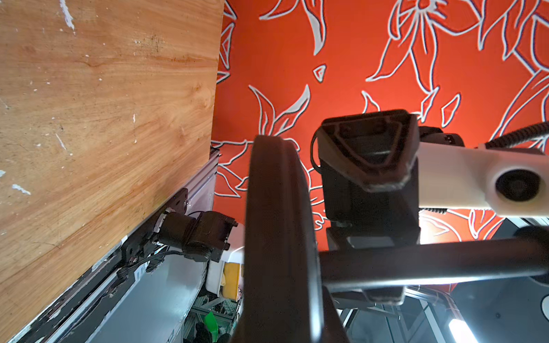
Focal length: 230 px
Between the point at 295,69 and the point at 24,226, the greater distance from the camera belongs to the point at 295,69.
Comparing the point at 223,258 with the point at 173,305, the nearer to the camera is the point at 223,258.
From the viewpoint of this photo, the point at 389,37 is fifty-eight centimetres away.
